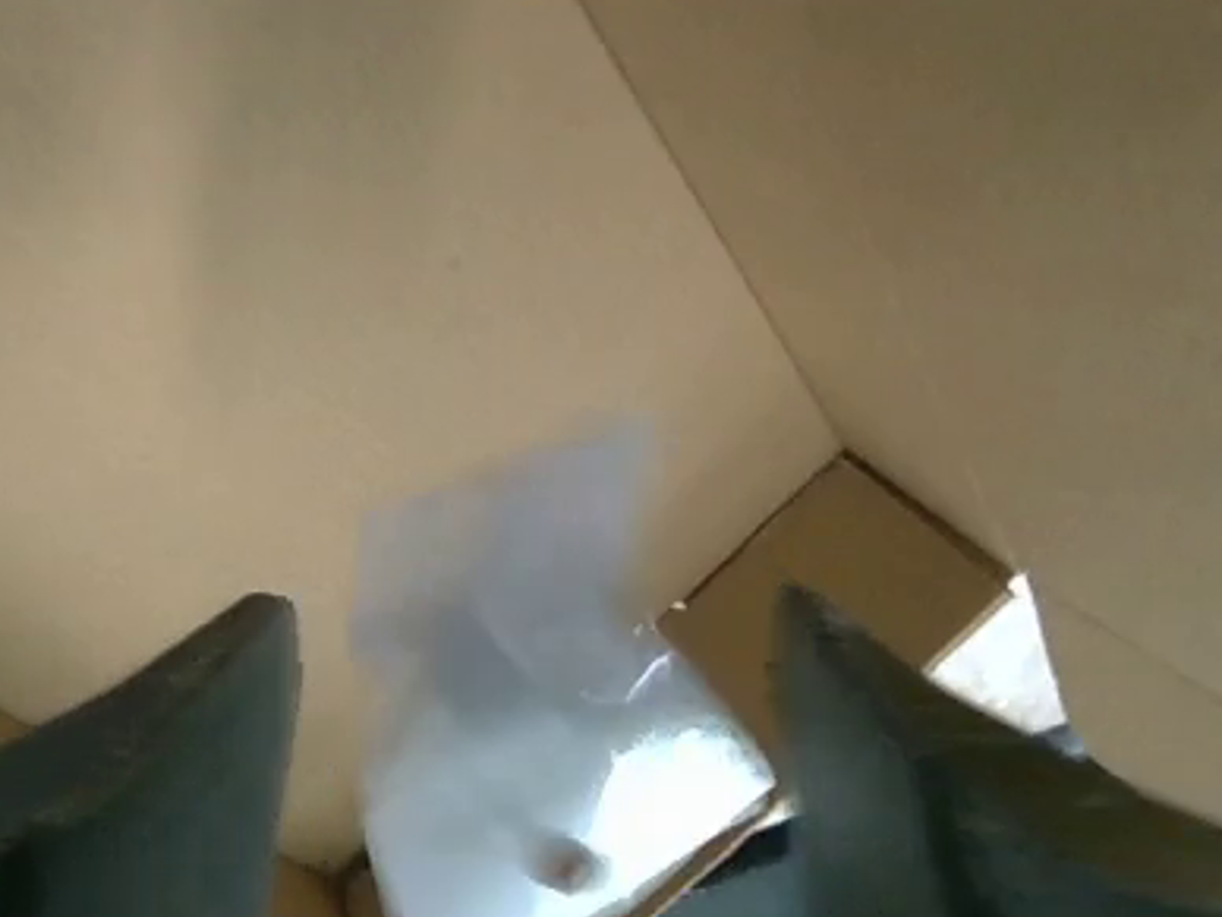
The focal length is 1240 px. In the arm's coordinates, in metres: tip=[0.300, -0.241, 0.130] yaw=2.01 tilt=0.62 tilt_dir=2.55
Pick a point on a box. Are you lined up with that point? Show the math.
Box: pixel (171, 130)
Where the gripper would land if lowered straight down: (216, 290)
Gap right in the picture ≈ -0.003 m
Gap up in the picture ≈ 0.031 m
Picture right, in the arm's axes = (cos(yaw), sin(yaw)) = (cos(2.01), sin(2.01)) = (-0.425, 0.905)
Picture up, in the arm's axes = (-sin(yaw), cos(yaw)) = (-0.905, -0.425)
Move = gap right × picture right + gap up × picture up = -0.003 × (-0.425, 0.905) + 0.031 × (-0.905, -0.425) = (-0.027, -0.016) m
Target = tip + move = (0.300, -0.241) + (-0.027, -0.016) = (0.273, -0.257) m
Length of the move = √((-0.027)² + (-0.016)²) = 0.031 m
Lined up (within 0.02 m)? 0.031 ≥ 0.02, so no
